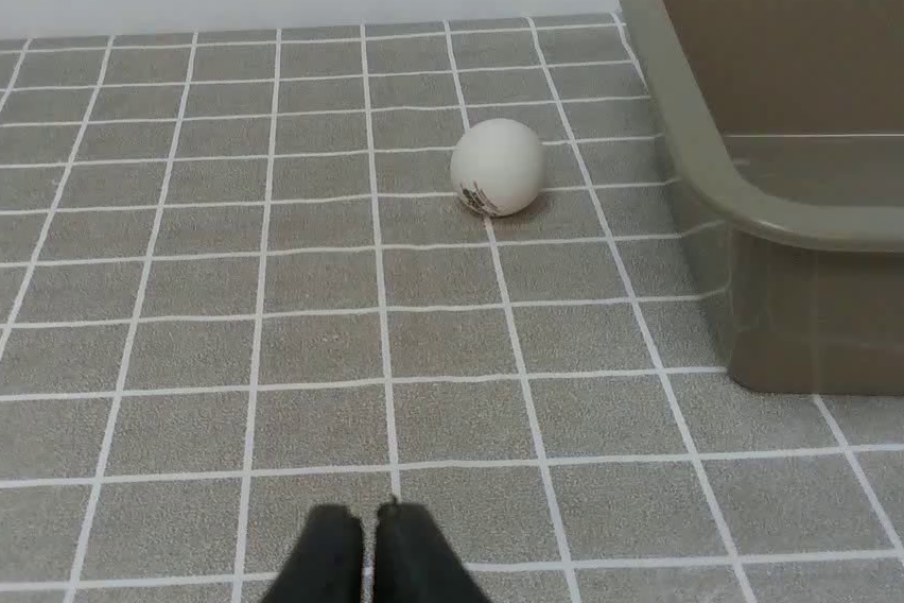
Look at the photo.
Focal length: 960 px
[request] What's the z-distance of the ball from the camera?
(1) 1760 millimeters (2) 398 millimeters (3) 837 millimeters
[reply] (2) 398 millimeters
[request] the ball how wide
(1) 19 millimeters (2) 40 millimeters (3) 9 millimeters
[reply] (2) 40 millimeters
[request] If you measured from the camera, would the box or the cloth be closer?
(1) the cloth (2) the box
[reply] (2) the box
